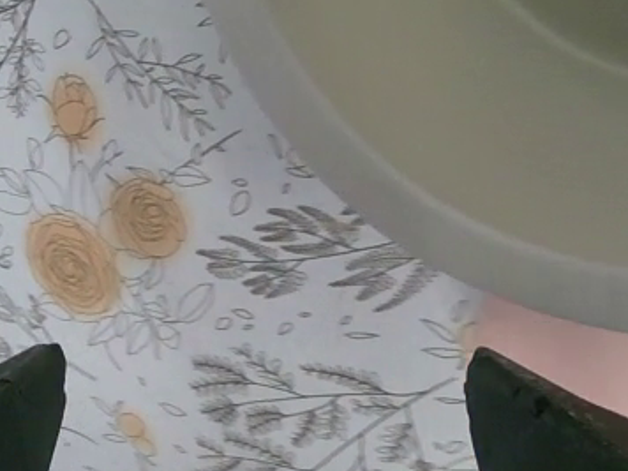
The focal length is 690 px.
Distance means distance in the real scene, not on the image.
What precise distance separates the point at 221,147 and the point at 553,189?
0.362ft

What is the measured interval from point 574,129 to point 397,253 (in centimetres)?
7.6

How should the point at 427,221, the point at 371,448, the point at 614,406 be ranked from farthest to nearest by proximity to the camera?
the point at 371,448, the point at 614,406, the point at 427,221

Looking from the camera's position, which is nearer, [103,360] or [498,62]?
[498,62]

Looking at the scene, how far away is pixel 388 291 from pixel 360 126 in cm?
10.3

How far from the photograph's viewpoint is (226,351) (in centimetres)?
21.8

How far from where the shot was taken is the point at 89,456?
0.882 feet

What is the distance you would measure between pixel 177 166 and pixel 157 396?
0.291ft

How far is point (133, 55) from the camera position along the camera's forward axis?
19.0 cm

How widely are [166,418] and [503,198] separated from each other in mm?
181

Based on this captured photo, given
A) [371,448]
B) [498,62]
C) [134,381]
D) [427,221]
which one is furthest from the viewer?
[134,381]

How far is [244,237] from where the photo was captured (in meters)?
0.20

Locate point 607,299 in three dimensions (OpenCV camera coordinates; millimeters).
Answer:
(36, 8, 86)

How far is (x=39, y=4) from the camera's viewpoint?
19.5 centimetres

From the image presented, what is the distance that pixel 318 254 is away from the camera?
19.1cm

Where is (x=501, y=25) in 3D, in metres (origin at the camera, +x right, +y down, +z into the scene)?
(0.034, -0.038, 0.128)

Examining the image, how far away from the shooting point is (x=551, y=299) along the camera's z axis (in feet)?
0.29

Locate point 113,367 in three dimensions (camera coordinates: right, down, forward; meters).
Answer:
(-0.072, 0.048, 0.243)

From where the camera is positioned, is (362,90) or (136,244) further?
(136,244)

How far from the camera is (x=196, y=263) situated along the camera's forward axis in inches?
8.24

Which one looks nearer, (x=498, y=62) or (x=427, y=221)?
(x=427, y=221)

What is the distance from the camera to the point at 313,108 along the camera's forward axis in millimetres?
89
